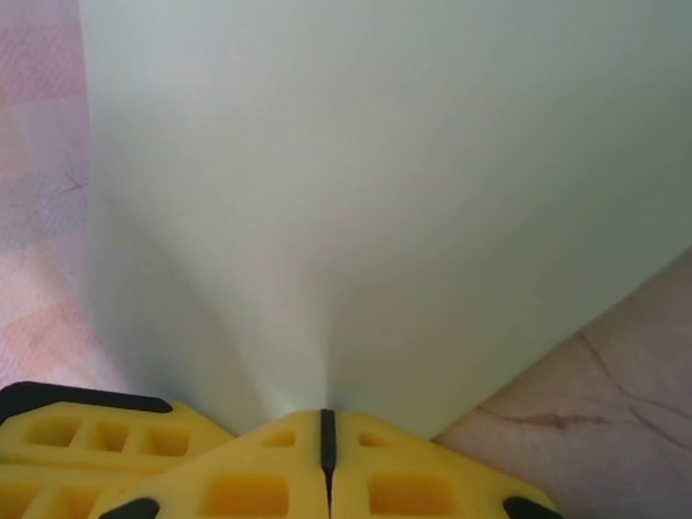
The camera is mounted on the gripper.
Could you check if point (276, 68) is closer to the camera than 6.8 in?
yep
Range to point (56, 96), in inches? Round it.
5 in
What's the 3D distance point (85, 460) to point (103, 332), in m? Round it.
0.07 m
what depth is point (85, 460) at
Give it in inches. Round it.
4 in
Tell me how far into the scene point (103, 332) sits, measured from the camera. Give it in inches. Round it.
6 in
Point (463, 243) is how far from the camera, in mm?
63 mm
